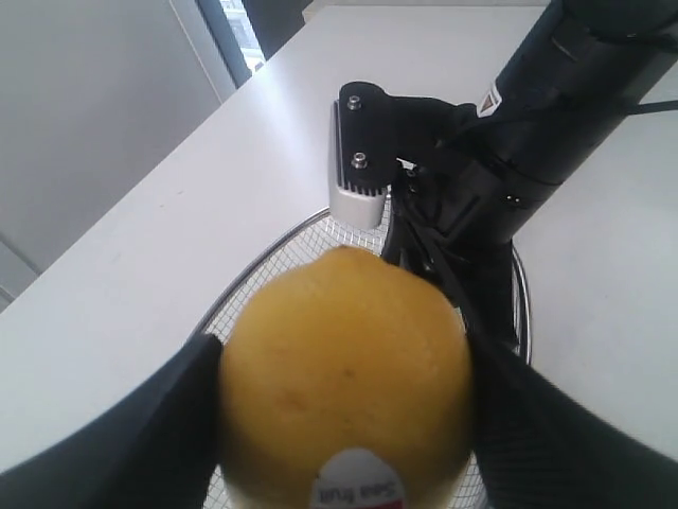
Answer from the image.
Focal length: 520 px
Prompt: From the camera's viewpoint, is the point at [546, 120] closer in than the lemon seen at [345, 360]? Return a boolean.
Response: false

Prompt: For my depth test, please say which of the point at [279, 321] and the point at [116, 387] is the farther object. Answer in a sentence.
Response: Between the point at [279, 321] and the point at [116, 387], the more distant from the lens is the point at [116, 387].

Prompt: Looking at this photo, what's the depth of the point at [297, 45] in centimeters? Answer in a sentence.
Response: The point at [297, 45] appears at a camera distance of 75.4 cm.

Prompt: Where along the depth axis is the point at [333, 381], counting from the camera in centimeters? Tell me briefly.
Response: The point at [333, 381] is at a depth of 8.8 cm.

